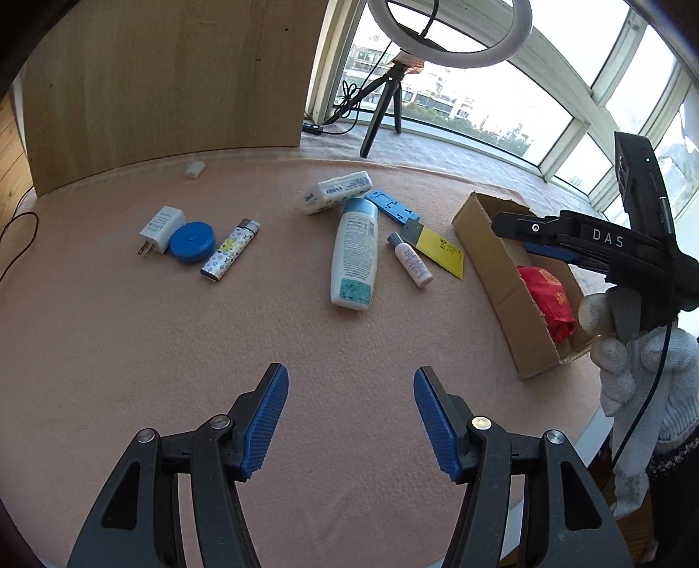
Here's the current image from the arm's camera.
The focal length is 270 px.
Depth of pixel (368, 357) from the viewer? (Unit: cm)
23.9 cm.
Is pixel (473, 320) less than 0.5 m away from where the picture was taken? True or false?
True.
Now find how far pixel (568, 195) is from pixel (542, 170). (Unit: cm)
25.2 cm.
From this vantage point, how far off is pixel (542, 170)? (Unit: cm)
76.6 cm.
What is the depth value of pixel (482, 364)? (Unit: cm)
26.5 cm.
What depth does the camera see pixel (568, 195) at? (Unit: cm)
85.1 cm.
